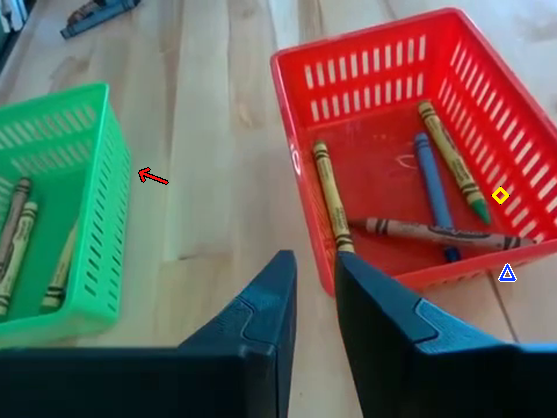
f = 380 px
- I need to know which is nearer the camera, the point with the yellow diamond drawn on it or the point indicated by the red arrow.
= point with the yellow diamond drawn on it
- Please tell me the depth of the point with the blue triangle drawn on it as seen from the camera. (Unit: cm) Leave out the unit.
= 18.5
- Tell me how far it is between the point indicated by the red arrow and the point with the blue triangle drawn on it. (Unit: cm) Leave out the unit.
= 23.6
